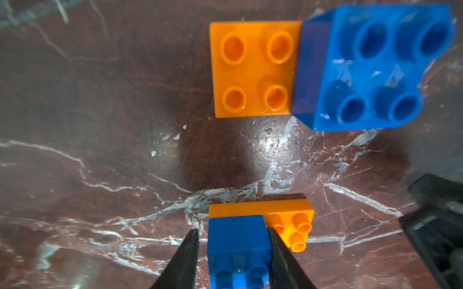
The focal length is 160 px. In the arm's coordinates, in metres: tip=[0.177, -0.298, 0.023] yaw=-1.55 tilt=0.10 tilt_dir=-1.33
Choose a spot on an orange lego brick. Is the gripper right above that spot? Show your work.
Orange lego brick: at (253, 48)
Where the gripper would land: (230, 235)
Offset right in the image ≈ 0.009 m
Offset up in the image ≈ 0.091 m
Image right, in the arm's axes = (cos(yaw), sin(yaw)) = (cos(-1.55), sin(-1.55)) = (0.021, -1.000)
Image up, in the arm's axes = (-sin(yaw), cos(yaw)) = (1.000, 0.021)
Move = offset right * image right + offset up * image up = 0.009 * (0.021, -1.000) + 0.091 * (1.000, 0.021) = (0.091, -0.007) m
Target = tip + move = (0.177, -0.298) + (0.091, -0.007) = (0.268, -0.305) m
Distance to move = sqrt(0.091^2 + (-0.007)^2) = 0.091 m
Lined up (within 0.02 m)? 0.091 >= 0.02, so no
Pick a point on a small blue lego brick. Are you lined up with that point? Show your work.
Small blue lego brick: at (238, 242)
Where the gripper would land: (230, 235)
Offset right in the image ≈ 0.003 m
Offset up in the image ≈ 0.011 m, after correcting for the viewing angle (in raw pixels, the point is below the landing spot)
Image right, in the arm's axes = (cos(yaw), sin(yaw)) = (cos(-1.55), sin(-1.55)) = (0.021, -1.000)
Image up, in the arm's axes = (-sin(yaw), cos(yaw)) = (1.000, 0.021)
Move = offset right * image right + offset up * image up = 0.003 * (0.021, -1.000) + 0.011 * (1.000, 0.021) = (0.011, -0.003) m
Target = tip + move = (0.177, -0.298) + (0.011, -0.003) = (0.188, -0.301) m
Distance to move = sqrt(0.011^2 + (-0.003)^2) = 0.011 m
Lined up (within 0.02 m)? 0.011 < 0.02, so yes
